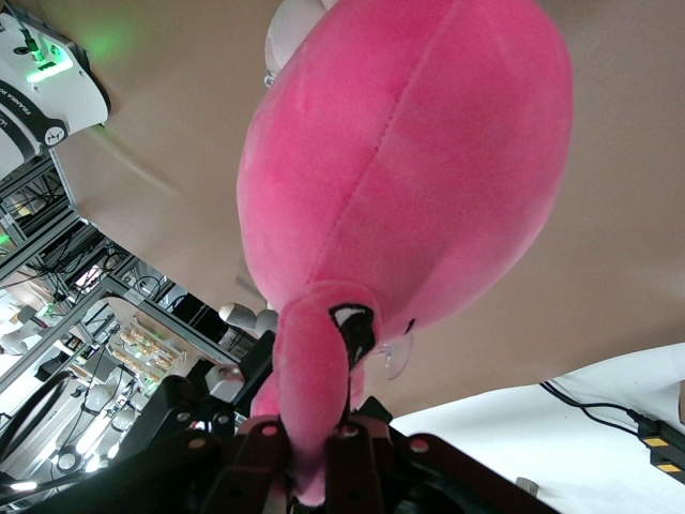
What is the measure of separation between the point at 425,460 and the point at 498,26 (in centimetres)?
14.2

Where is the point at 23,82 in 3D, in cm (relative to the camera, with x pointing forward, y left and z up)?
(70.2, 55.0, 30.4)

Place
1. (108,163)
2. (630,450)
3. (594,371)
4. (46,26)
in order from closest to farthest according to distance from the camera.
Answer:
(594,371) < (46,26) < (630,450) < (108,163)

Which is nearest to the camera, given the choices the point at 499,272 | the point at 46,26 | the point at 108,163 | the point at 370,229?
the point at 370,229

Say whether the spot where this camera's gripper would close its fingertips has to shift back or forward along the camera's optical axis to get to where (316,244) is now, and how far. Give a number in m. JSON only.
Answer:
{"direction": "back", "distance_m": 0.022}

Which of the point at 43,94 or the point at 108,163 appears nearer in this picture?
the point at 43,94

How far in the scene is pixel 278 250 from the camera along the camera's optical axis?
15.0 centimetres

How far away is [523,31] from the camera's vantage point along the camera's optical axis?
0.486ft

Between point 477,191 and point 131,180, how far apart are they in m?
1.075

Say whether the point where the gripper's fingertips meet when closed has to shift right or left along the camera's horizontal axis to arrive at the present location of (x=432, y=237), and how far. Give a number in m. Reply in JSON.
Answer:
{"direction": "right", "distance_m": 0.040}

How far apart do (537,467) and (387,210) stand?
1.193 meters

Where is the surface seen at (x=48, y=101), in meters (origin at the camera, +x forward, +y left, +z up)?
(0.728, 0.526, 0.284)

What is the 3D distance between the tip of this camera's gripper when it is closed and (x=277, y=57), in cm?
28.4

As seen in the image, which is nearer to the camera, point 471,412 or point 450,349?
point 450,349

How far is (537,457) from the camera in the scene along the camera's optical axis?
1.035 metres

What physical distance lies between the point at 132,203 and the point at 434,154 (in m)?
1.177

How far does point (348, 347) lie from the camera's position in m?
0.125

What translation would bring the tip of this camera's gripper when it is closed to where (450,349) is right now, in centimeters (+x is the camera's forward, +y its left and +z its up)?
(69.8, -22.7, -12.1)

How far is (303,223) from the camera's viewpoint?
5.69 inches

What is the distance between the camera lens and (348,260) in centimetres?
13.9

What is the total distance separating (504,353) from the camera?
778 mm

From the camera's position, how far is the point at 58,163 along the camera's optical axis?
118.9 cm

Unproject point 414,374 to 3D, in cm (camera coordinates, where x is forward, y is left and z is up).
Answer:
(102.9, -17.1, -28.0)

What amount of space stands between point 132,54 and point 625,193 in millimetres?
748

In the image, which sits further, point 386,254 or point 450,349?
point 450,349

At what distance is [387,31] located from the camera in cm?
14.1

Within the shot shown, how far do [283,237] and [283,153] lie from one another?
0.030 metres
